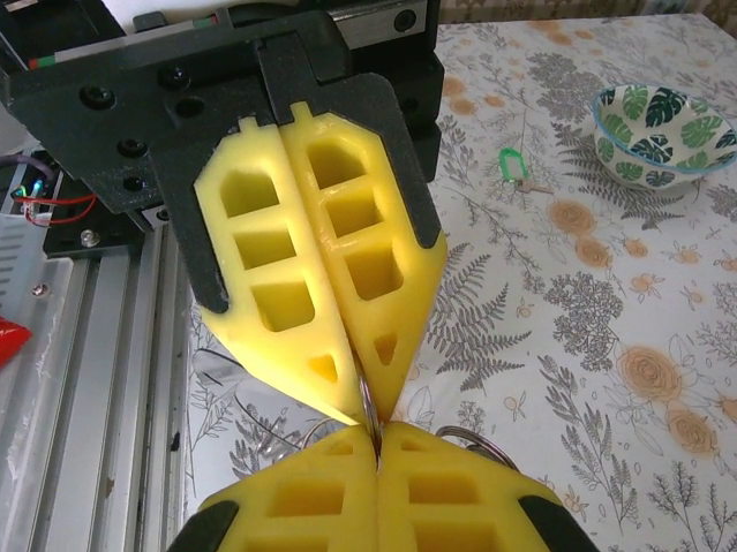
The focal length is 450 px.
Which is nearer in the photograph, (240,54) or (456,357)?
(240,54)

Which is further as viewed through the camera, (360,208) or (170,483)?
(170,483)

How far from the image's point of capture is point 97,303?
12.70 inches

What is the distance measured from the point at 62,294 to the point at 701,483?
0.44 m

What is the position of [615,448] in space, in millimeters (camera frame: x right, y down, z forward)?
(153, 107, 276)

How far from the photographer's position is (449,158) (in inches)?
16.97

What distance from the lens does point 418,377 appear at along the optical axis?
0.30 m

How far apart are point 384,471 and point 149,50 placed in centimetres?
9.4

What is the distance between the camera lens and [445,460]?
7.3 cm

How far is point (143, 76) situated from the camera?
9.2 cm

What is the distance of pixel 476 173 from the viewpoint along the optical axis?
420 millimetres

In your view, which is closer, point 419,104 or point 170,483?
point 419,104

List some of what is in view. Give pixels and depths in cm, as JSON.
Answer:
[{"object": "green-and-white patterned bowl", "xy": [662, 133], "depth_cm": 43.1}]

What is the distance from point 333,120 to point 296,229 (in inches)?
0.98

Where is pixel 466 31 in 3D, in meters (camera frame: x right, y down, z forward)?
(0.128, -0.320, 0.584)

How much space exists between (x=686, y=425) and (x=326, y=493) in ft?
1.01

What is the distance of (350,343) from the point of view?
8.9 centimetres

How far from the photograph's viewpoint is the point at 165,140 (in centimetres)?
9.2
